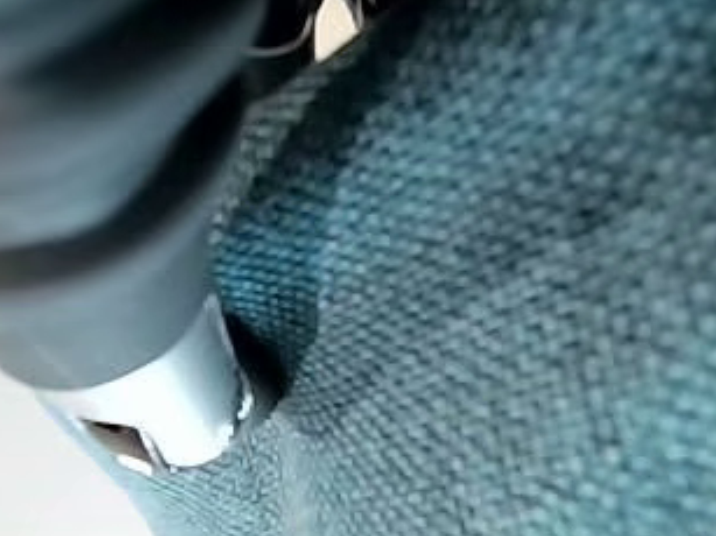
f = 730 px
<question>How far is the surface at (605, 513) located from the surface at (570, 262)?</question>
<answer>2.6 cm</answer>
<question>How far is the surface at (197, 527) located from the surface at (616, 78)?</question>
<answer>9.6 cm</answer>
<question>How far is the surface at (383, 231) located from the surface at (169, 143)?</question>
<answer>3.4 cm</answer>
